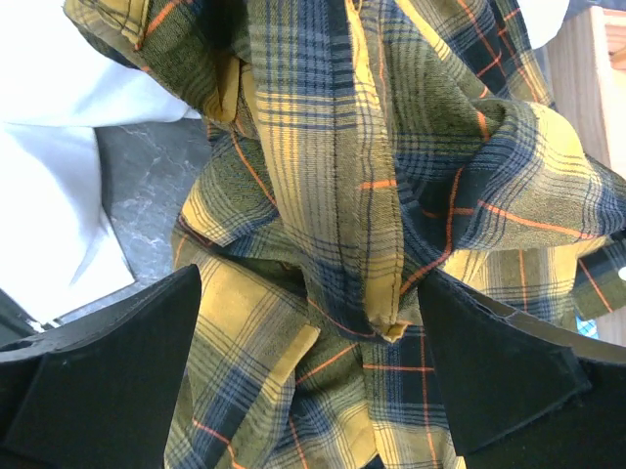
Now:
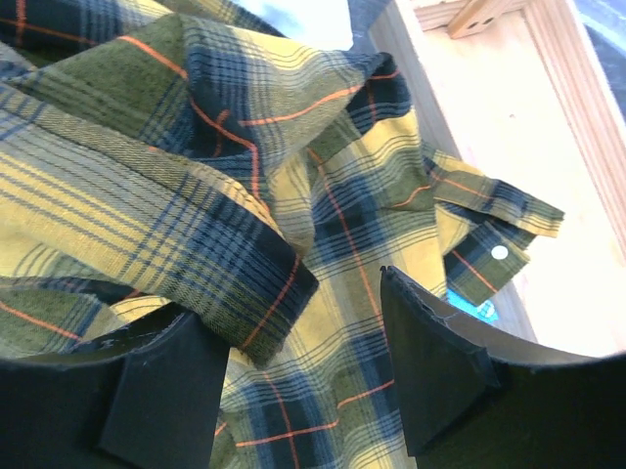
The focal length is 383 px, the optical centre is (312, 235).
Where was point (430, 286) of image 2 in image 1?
[571, 278]
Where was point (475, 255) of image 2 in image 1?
[601, 270]
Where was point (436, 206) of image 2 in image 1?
hidden
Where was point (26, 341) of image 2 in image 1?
[240, 196]
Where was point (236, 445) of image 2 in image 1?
[363, 366]
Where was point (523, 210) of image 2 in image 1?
out of view
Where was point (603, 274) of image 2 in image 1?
out of view
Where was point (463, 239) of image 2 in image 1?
[594, 251]
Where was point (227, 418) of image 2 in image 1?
[359, 339]
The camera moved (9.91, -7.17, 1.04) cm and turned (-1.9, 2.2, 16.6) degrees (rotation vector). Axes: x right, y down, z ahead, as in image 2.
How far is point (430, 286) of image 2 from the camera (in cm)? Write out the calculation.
Match in image 1: (571, 278)
Lens distortion: small
Corrected for the turn = (571, 278) rotated by (1.9, -2.2, -16.6) degrees = (550, 193)
Parallax in x = 550 - 430 = 120 px
Pixels from centre = 550 - 312 = 238 px
Depth = (focal length * move right - pixels from centre * move ahead) / parallax = (383 * 9.91 - 238 * 1.04) / 120 = (3795.53 - 247.52) / 120 = 3548.01 / 120 = 29.6 cm
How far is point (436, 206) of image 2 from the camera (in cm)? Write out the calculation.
Match in image 1: hidden, so can't triangulate
Depth: about 33.3 cm
